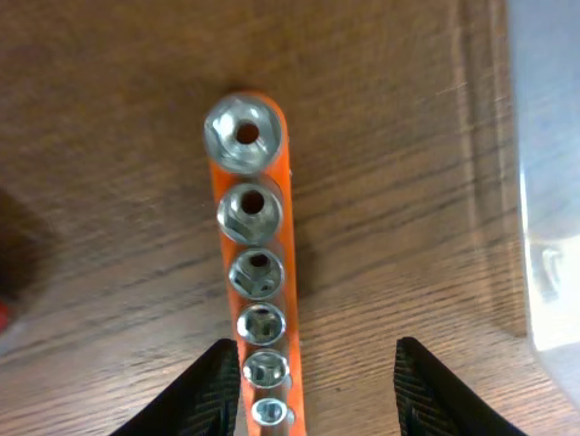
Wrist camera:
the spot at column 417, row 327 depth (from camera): 12cm.
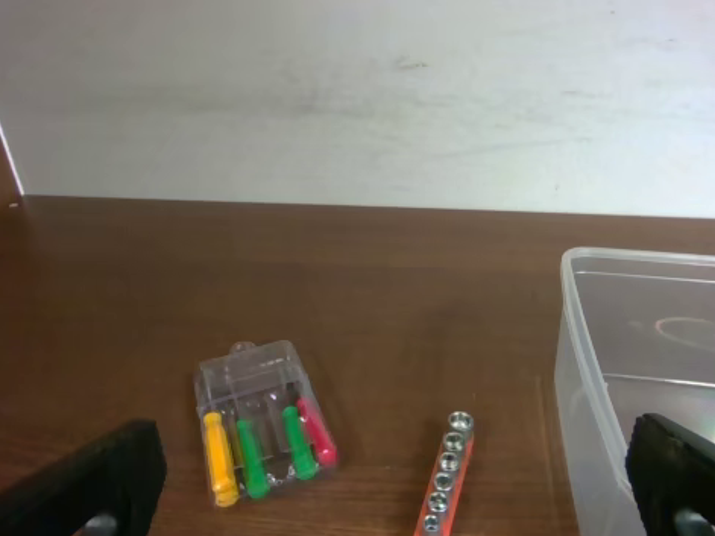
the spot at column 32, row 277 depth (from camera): 51cm.
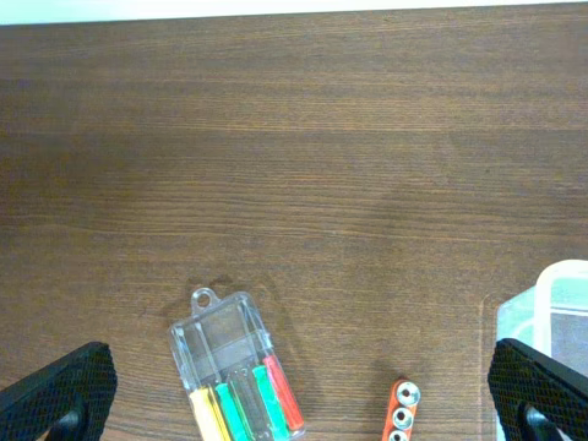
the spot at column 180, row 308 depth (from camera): 34cm.
